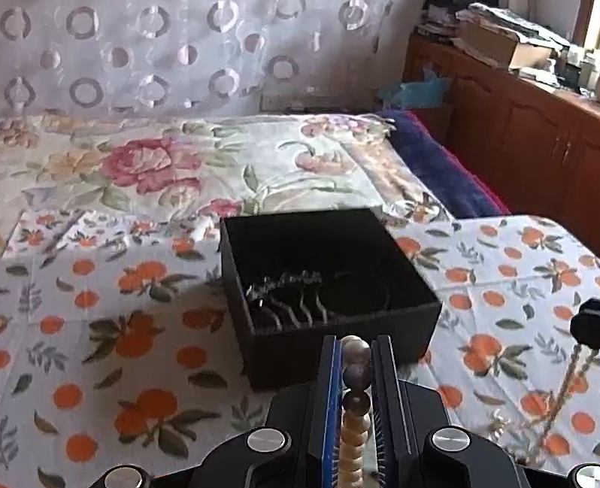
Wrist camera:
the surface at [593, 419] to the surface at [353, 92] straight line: 2.185 m.
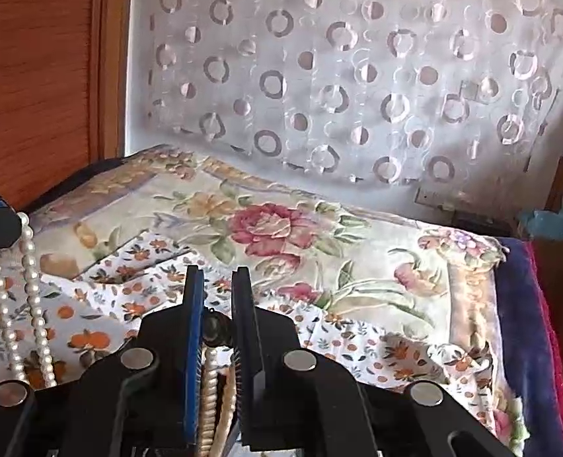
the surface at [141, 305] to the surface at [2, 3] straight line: 0.839 m.
